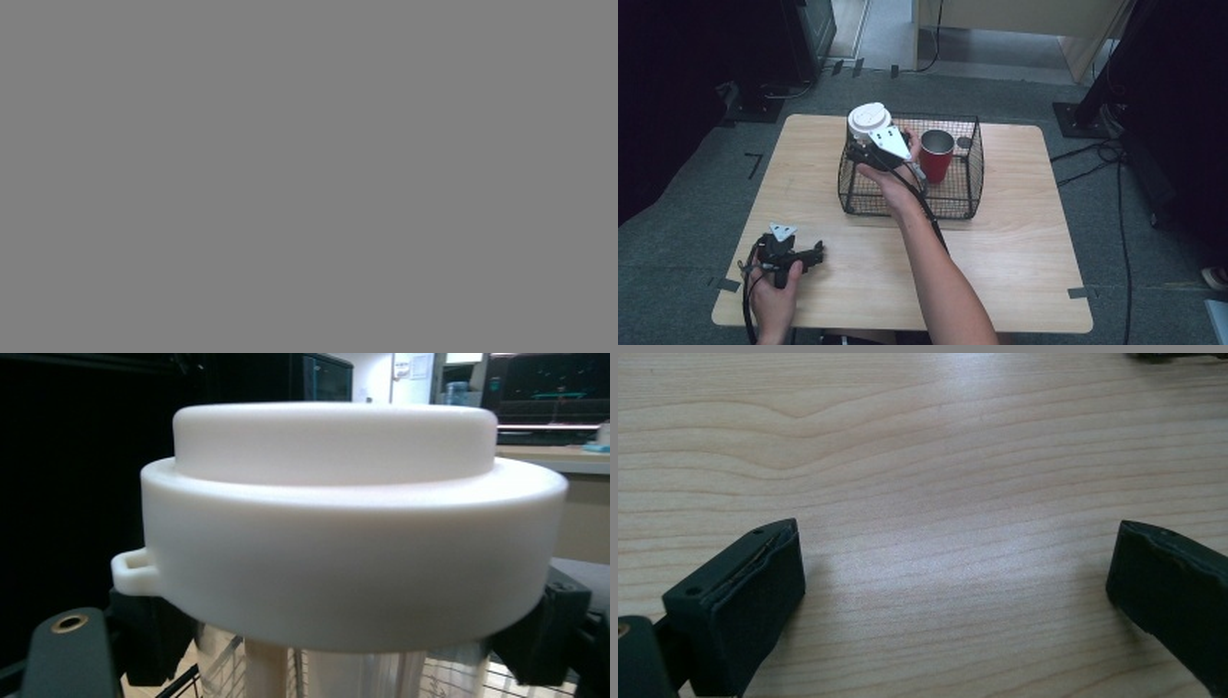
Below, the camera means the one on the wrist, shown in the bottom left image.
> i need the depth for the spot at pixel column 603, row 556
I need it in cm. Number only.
121.0
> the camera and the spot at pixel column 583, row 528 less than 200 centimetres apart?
yes
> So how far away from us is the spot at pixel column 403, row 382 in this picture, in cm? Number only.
441.9
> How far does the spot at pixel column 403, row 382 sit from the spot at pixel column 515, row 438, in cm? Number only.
338.3
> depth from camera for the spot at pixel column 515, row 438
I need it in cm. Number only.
147.4
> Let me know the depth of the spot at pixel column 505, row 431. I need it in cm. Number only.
153.2
